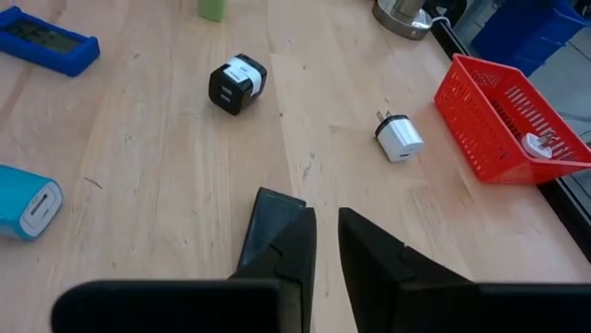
If a scanner moves across this frame right to left, which of the white plug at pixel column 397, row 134 or the blue clock gets scanned earlier? the white plug
If you nudge a selection box from the white plug to the blue clock on this image using arrow keys, do you press left or right? left
